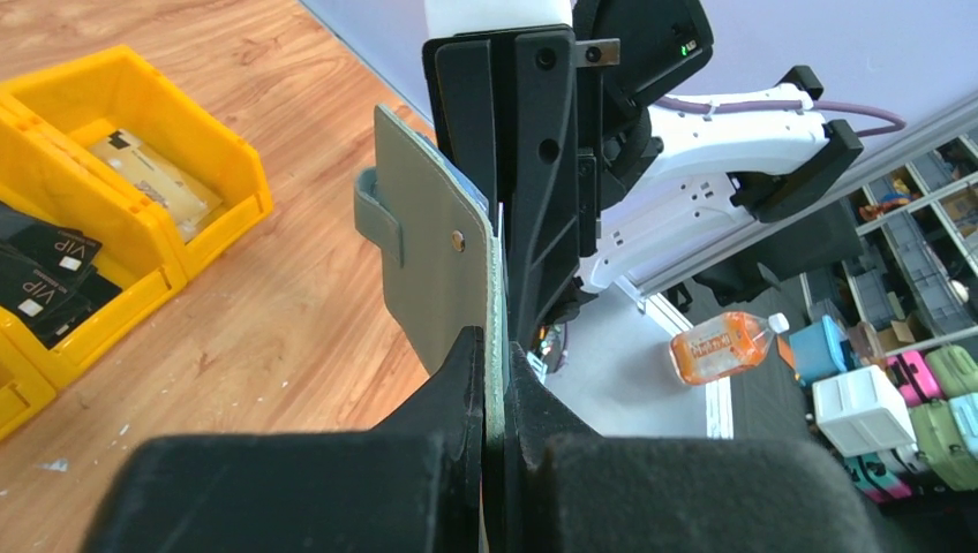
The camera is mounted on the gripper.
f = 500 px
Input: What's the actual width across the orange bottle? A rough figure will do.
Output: approx. 102mm
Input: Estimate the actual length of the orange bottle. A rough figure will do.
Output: approx. 197mm
